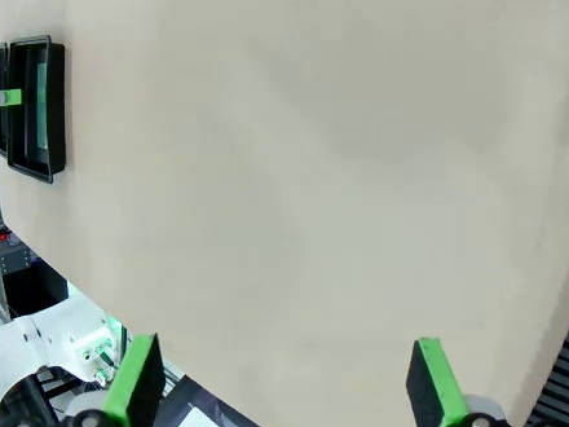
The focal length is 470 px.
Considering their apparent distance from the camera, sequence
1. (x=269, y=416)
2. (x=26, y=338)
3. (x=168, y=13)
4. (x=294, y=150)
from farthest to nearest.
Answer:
(x=26, y=338) > (x=269, y=416) > (x=168, y=13) > (x=294, y=150)

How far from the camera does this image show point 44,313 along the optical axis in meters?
0.826

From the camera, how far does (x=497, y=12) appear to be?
21.7cm

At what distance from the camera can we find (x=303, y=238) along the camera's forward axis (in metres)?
0.340

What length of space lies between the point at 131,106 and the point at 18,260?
1.689 m

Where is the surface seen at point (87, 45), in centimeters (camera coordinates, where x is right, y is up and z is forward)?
(-22.9, 19.6, 48.3)

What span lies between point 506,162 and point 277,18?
185 millimetres

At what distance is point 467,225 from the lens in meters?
0.257

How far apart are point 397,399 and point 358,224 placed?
13.4 cm

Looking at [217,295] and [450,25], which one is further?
[217,295]

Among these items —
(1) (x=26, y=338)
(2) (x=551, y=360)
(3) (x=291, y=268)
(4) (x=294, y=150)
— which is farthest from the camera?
(1) (x=26, y=338)

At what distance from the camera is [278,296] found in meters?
0.370

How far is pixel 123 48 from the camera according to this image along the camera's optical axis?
43.6 cm

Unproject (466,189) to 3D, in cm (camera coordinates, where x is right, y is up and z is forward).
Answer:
(10.5, 1.4, 25.3)

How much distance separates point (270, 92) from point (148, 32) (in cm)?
16.6

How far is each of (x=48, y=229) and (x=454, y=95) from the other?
2.068 ft

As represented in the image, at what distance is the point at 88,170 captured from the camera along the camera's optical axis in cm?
53.1

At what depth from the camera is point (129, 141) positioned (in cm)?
45.9

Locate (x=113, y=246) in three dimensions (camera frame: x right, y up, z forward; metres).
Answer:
(-0.205, -0.039, 0.529)

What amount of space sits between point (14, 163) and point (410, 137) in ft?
2.055

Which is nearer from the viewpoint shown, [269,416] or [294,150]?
[294,150]

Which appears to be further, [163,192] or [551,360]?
[163,192]

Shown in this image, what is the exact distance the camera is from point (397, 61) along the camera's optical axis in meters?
0.263
